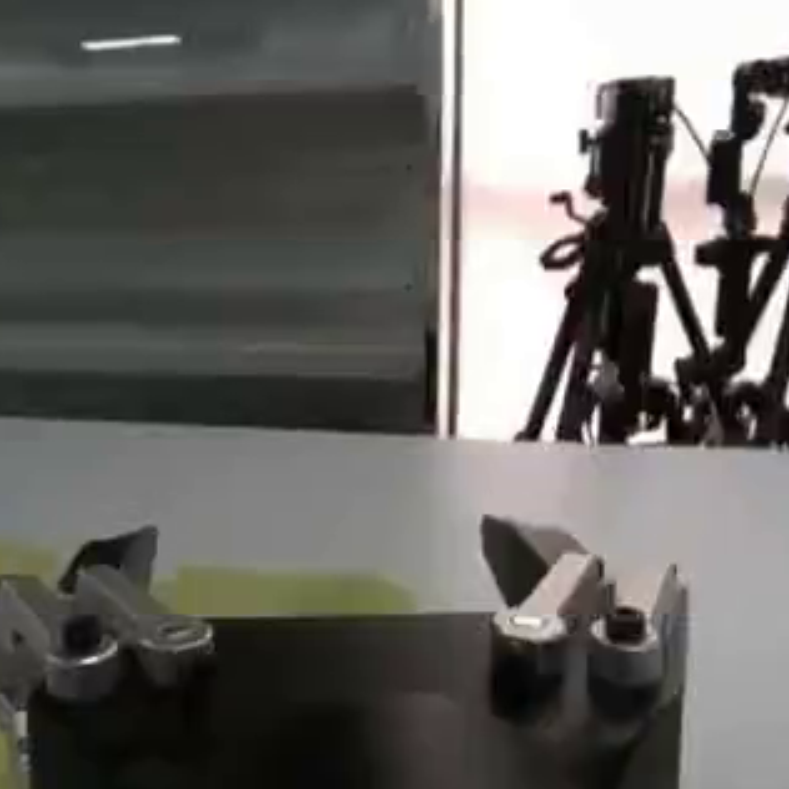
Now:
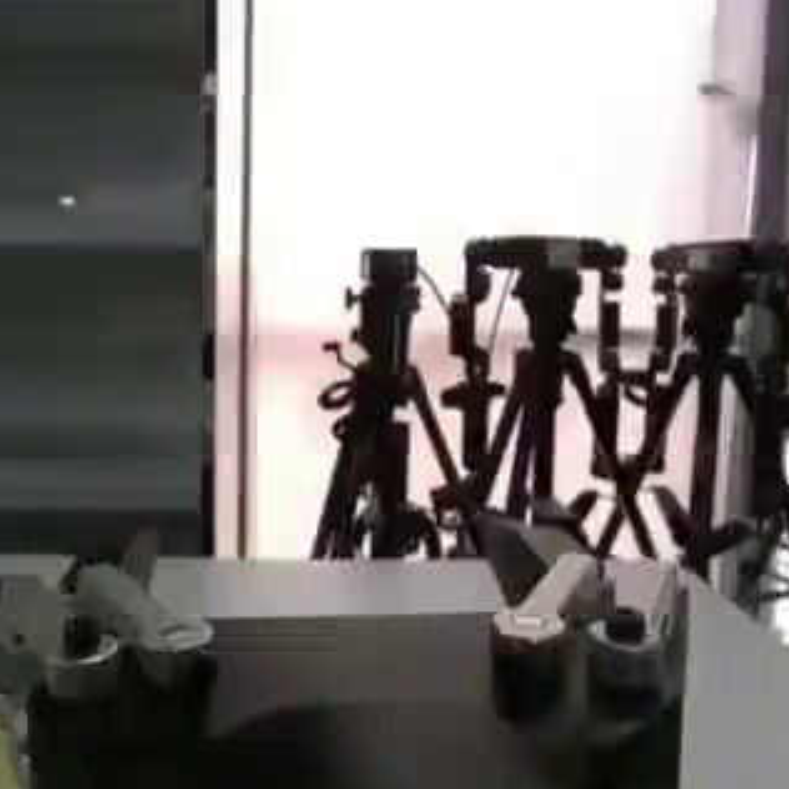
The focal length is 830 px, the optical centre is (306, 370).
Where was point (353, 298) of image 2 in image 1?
[589, 141]
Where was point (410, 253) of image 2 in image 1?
[666, 82]
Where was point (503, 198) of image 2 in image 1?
[771, 12]
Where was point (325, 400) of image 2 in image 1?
[547, 260]
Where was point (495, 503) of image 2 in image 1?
[751, 375]
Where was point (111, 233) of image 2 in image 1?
[320, 75]
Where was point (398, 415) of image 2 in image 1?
[642, 275]
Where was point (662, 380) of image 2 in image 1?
out of view
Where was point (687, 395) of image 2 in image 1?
out of view
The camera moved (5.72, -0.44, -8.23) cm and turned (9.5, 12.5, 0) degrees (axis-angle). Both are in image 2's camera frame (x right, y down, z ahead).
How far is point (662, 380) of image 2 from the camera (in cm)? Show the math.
Same point in image 1: out of view, so can't triangulate
Estimated depth: about 143.7 cm
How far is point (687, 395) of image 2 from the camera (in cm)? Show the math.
Same point in image 1: out of view, so can't triangulate
Estimated depth: about 139.1 cm
